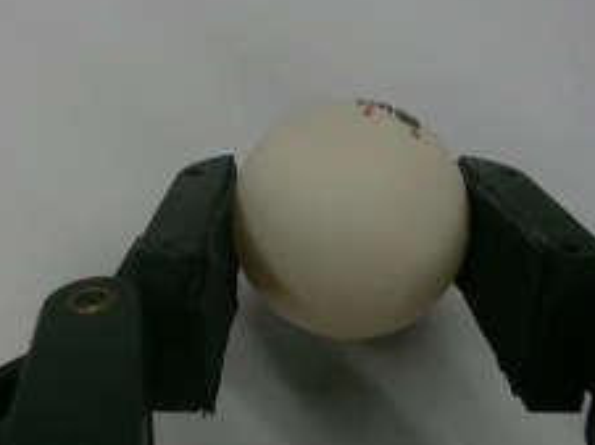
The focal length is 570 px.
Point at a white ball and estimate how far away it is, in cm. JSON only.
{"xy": [348, 217], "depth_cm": 7.3}
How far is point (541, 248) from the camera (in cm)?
6.9
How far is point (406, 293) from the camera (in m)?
0.07
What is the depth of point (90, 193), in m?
0.12
